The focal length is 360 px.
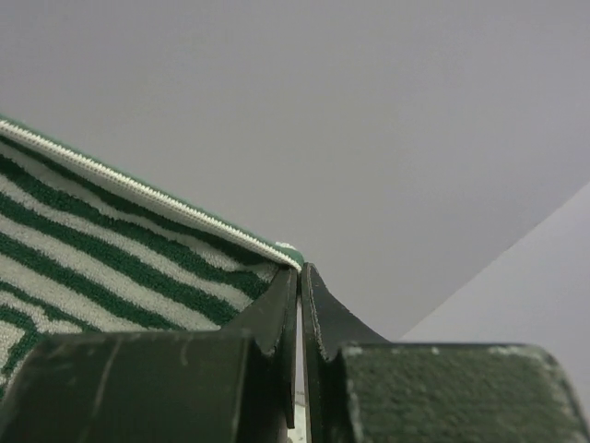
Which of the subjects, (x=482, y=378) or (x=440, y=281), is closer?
(x=482, y=378)

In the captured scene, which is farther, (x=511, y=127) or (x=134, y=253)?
(x=511, y=127)

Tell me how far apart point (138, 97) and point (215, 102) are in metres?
0.091

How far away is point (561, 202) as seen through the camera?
52.3 cm

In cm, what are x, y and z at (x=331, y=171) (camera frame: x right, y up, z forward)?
(3.9, 7.5, 48.8)

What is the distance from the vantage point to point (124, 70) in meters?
0.416

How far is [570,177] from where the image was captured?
0.501 metres

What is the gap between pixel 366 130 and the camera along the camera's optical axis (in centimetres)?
45.9

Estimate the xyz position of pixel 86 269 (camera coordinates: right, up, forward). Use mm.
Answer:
(-101, -20, 168)

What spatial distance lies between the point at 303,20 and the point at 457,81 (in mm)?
194

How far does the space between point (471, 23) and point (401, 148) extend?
0.155 metres

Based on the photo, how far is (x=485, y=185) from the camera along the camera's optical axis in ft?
1.655

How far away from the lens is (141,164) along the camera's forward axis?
1.580 ft

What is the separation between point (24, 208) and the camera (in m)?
0.170

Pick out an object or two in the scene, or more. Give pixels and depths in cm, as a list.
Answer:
- striped towel (111, 249): 16.7 cm

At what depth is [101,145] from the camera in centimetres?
46.6

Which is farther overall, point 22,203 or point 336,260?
point 336,260

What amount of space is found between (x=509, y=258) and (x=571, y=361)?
0.552ft
